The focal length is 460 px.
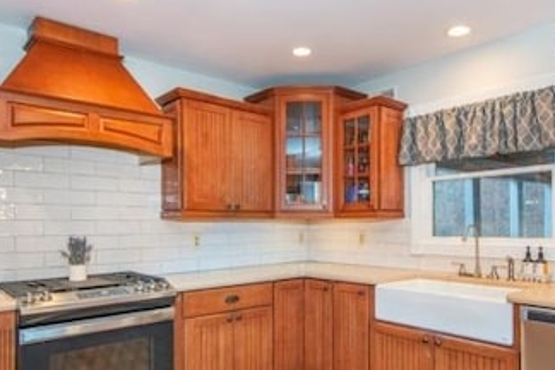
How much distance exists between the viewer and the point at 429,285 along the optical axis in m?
3.05

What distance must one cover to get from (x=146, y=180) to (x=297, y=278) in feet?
4.35

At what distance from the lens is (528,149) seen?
9.32ft

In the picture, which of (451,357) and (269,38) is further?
(269,38)

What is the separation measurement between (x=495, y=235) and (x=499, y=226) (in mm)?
63

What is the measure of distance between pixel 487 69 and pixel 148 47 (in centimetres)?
231

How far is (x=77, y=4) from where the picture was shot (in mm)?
2634

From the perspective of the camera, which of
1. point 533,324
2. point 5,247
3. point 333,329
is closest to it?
point 533,324

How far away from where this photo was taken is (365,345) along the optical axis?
3.05 meters

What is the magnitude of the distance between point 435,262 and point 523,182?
2.71 feet

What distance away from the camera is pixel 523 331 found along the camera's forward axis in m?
2.25

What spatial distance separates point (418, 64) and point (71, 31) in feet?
7.95

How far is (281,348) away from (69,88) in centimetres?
221

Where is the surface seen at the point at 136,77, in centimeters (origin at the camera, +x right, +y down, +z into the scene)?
(-102, -76, 346)

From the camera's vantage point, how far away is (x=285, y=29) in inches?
116

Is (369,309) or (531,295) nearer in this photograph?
(531,295)

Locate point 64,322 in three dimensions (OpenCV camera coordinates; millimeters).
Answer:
(-1078, 708, 2344)

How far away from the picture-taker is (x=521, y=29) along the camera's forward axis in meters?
2.95

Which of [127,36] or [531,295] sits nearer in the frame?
[531,295]

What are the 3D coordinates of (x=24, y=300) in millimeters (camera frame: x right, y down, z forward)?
(-1239, 577, 2287)

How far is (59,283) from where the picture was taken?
2728 mm

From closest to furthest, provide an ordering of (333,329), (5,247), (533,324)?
(533,324) < (5,247) < (333,329)

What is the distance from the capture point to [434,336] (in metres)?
2.64
